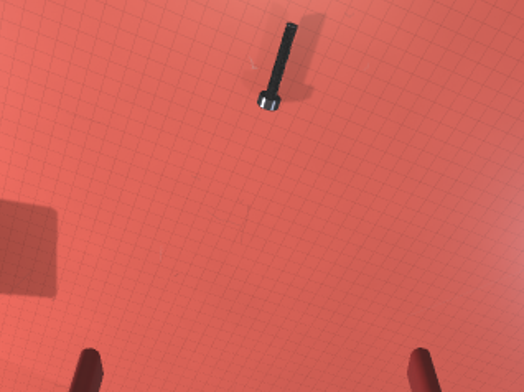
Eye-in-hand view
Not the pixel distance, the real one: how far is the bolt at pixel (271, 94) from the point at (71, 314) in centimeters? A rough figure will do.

20 cm.

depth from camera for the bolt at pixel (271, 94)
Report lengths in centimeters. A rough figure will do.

30 cm.

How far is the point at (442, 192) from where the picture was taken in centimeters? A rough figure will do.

34 cm.

